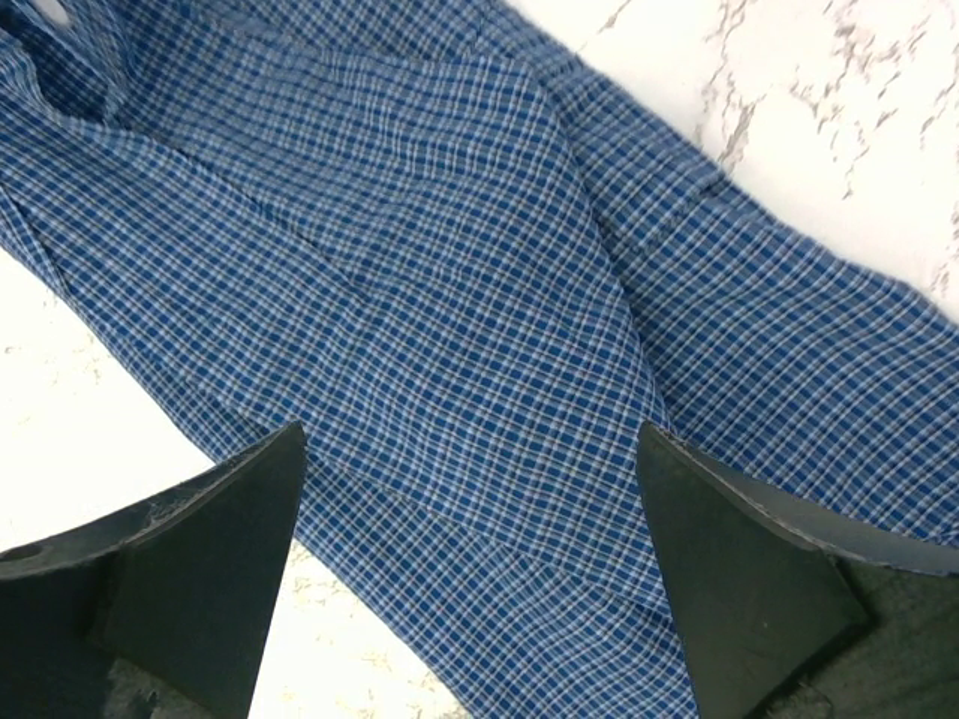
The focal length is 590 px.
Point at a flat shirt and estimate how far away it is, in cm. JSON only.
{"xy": [450, 255], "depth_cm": 23.5}
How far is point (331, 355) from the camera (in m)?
0.247
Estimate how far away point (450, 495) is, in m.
0.235
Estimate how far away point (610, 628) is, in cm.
23.9
